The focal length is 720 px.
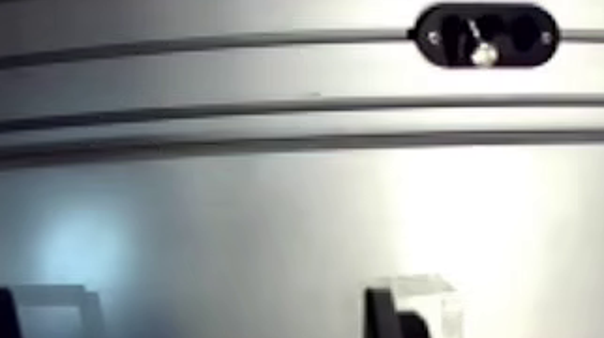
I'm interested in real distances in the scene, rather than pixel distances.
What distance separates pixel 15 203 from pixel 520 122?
1.285 ft

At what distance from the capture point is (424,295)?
56.1cm

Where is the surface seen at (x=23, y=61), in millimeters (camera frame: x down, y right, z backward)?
(-83, -208, -507)

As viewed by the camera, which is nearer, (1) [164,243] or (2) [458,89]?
(2) [458,89]

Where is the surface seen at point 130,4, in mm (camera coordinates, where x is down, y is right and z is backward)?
(-117, -121, -489)

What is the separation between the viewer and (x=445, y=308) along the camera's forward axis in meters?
0.56

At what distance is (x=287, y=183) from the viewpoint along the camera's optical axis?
528 mm

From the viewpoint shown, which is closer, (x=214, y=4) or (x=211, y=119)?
(x=214, y=4)

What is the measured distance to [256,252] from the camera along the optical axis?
0.55 metres

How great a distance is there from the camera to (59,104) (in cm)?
51.6

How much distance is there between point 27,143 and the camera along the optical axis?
1.729 ft

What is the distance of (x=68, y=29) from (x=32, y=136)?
90mm

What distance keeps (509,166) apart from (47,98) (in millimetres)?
348

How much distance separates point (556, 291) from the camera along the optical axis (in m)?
0.56

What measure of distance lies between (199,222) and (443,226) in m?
0.18

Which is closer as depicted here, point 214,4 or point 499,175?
point 214,4

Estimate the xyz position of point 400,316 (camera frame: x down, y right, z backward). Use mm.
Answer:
(32, 22, -154)

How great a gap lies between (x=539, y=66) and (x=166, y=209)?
0.29m

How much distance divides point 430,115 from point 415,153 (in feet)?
0.10

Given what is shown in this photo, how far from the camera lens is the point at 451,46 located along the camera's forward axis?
19.20 inches

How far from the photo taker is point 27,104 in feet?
1.69
